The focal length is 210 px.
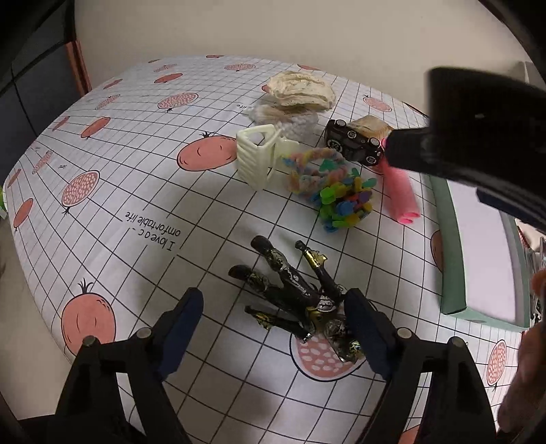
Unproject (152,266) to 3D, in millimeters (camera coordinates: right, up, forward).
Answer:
(-92, -24, 142)

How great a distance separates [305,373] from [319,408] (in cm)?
3.0

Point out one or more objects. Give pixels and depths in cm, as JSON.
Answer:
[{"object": "gridded fruit-print tablecloth", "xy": [137, 191], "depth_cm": 17.6}]

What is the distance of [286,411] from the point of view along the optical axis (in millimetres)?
101

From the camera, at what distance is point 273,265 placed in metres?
0.13

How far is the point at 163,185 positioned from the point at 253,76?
324mm

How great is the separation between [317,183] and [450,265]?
154 millimetres

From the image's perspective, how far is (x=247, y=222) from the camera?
16.7cm

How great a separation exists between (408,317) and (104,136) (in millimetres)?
451

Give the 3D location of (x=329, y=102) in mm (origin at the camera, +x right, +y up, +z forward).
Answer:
(66, 151, 200)

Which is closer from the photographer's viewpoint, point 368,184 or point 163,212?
point 163,212

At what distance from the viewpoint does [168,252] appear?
5.87 inches

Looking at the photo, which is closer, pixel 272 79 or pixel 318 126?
pixel 272 79

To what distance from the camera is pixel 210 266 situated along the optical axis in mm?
147

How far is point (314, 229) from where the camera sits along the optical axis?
16.9 cm

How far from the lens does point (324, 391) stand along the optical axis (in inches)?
4.27

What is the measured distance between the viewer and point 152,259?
145mm
